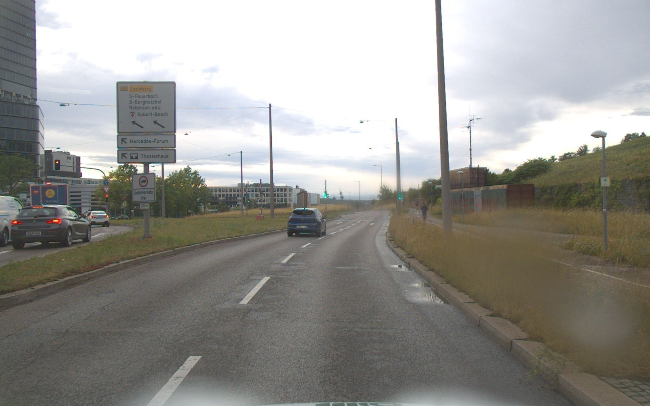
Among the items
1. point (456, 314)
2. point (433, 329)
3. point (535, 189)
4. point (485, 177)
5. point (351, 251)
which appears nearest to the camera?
point (433, 329)

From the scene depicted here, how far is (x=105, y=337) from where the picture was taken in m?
5.97

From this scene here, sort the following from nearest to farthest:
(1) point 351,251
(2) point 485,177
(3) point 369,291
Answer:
(3) point 369,291 → (1) point 351,251 → (2) point 485,177

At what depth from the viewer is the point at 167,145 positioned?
19919 millimetres

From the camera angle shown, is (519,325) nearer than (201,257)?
Yes

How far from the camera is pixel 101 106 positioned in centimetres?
1957

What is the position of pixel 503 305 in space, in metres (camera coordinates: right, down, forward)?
(2.21, 1.28, 6.99)

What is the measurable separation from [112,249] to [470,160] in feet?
190

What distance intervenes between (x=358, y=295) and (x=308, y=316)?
5.97ft

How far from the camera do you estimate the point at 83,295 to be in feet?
28.1

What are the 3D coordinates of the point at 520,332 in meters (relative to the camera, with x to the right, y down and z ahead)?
(2.09, 1.39, 6.00)

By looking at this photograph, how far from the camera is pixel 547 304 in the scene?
6599 millimetres

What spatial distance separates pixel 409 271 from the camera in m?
12.2

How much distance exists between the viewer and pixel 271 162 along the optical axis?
58.4 meters

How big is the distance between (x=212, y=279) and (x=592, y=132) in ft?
46.4

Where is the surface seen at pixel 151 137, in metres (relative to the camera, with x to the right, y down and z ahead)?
(-6.50, -2.17, 19.85)

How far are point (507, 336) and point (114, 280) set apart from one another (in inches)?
292

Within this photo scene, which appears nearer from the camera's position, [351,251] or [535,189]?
[351,251]

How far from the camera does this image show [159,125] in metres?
19.9

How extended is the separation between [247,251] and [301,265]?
169 inches

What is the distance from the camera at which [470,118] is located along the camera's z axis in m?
67.2

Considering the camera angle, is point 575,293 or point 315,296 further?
point 315,296

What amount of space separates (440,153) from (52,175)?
83.4ft
